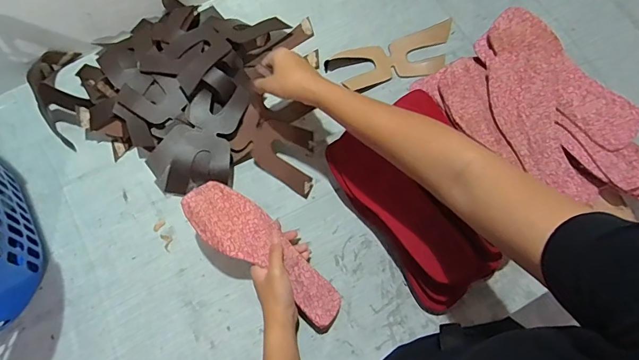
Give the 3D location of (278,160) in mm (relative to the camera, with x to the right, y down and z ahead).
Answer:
(-60, -29, 601)

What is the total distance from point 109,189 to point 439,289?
0.493 m

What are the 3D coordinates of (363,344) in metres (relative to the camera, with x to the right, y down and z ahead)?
(0.058, 0.217, 0.536)

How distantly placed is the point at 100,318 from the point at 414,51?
62.6 centimetres

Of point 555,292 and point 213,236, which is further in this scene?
point 213,236

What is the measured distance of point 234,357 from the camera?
53.4cm

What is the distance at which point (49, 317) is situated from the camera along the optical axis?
0.557 metres

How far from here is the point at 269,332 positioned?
1.533 feet

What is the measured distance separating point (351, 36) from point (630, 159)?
44.5 centimetres

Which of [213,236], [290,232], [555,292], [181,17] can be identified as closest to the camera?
[555,292]

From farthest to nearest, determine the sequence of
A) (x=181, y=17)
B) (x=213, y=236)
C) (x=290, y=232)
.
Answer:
(x=181, y=17), (x=290, y=232), (x=213, y=236)

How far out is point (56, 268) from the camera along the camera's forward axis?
1.893 feet

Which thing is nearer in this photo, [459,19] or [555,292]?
[555,292]

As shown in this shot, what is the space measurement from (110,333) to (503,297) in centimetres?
52.7

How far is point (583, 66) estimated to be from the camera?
2.225ft

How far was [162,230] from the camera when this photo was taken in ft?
1.935

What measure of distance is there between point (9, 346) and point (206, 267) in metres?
0.276

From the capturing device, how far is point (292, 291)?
511 mm

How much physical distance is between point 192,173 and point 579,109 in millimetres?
537

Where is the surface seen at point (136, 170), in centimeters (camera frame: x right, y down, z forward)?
(-27.9, -1.5, 62.0)

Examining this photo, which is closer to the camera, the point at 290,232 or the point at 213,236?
the point at 213,236

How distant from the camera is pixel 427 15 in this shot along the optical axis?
0.699 meters

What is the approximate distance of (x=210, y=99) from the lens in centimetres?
59.9
